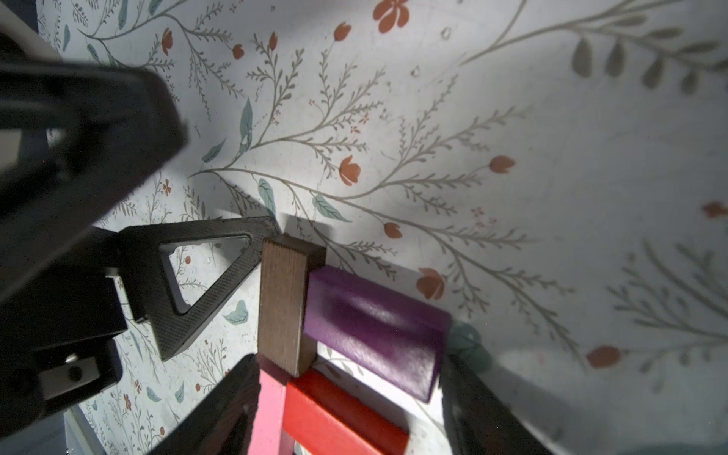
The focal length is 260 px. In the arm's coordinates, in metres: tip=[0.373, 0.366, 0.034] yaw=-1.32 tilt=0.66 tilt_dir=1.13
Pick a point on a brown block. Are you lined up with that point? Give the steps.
Brown block: pixel (292, 256)
Going straight down, the gripper lands at: (364, 357)
Error right in the picture ≈ -0.037 m
Error up in the picture ≈ 0.034 m
Picture right, in the arm's axes = (cos(yaw), sin(yaw)) = (cos(-1.32), sin(-1.32)) = (0.248, -0.969)
Picture up, in the arm's axes = (-sin(yaw), cos(yaw)) = (0.969, 0.248)
Move = error right * picture right + error up * picture up = -0.037 * (0.248, -0.969) + 0.034 * (0.969, 0.248) = (0.024, 0.044) m
New position = tip + move = (0.373, 0.366) + (0.024, 0.044) = (0.397, 0.410) m
Length of the move = sqrt(0.024^2 + 0.044^2) = 0.050 m
Lined up (within 0.02 m)? 0.050 >= 0.02, so no
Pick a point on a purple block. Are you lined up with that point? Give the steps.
Purple block: pixel (388, 330)
Going straight down, the gripper lands at: (364, 357)
Error right in the picture ≈ 0.011 m
Error up in the picture ≈ 0.013 m
Picture right, in the arm's axes = (cos(yaw), sin(yaw)) = (cos(-1.32), sin(-1.32)) = (0.248, -0.969)
Picture up, in the arm's axes = (-sin(yaw), cos(yaw)) = (0.969, 0.248)
Move = error right * picture right + error up * picture up = 0.011 * (0.248, -0.969) + 0.013 * (0.969, 0.248) = (0.015, -0.007) m
New position = tip + move = (0.373, 0.366) + (0.015, -0.007) = (0.388, 0.359) m
Length of the move = sqrt(0.015^2 + (-0.007)^2) = 0.017 m
Lined up (within 0.02 m)? 0.017 < 0.02, so yes
